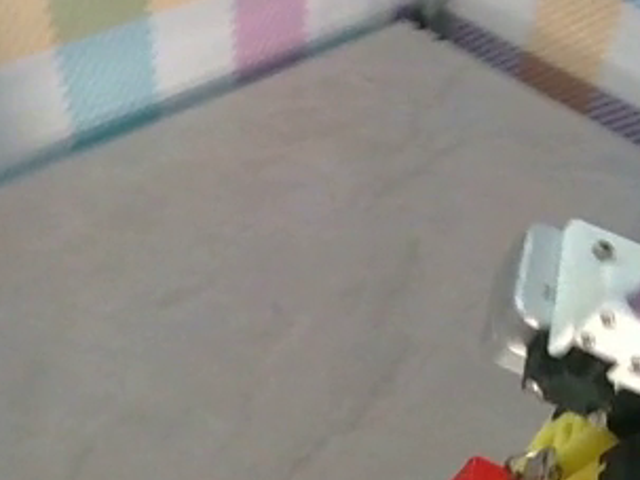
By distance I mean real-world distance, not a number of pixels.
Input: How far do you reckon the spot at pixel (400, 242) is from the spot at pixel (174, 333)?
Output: 7.3 inches
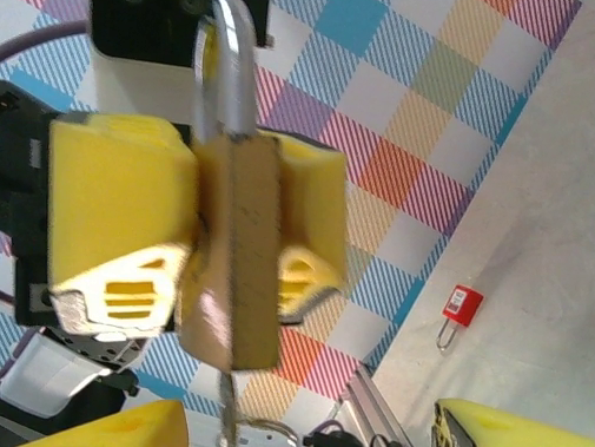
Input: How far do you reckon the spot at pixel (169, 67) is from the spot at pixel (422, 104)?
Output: 26.2 inches
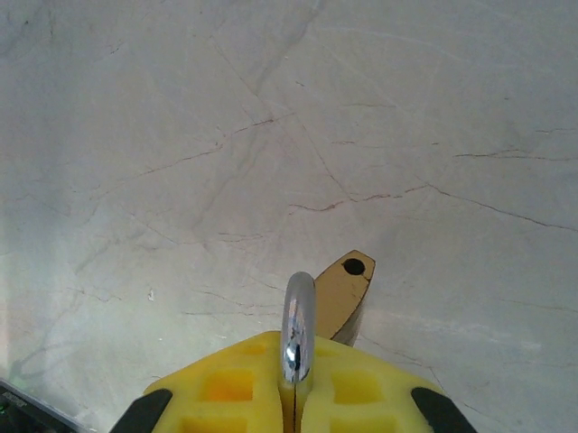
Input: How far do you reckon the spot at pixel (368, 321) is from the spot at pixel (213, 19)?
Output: 6.9 inches
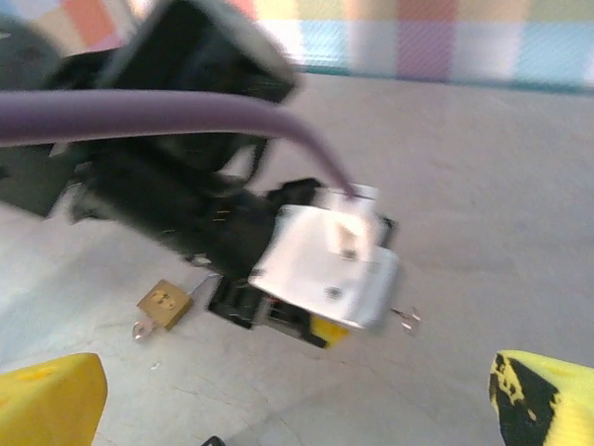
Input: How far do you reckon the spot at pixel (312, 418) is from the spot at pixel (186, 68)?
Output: 11.0 inches
